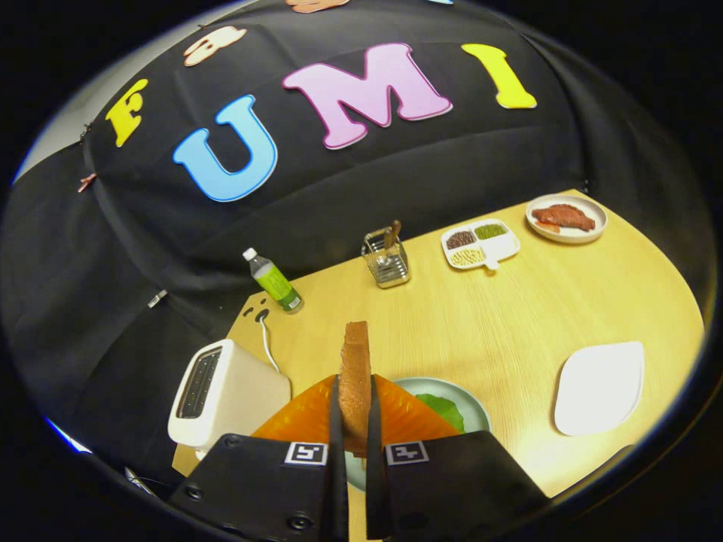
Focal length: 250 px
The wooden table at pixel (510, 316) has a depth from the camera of 325 millimetres.
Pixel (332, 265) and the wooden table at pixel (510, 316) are 557 millimetres apart.
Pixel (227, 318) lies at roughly 923 millimetres from the camera.
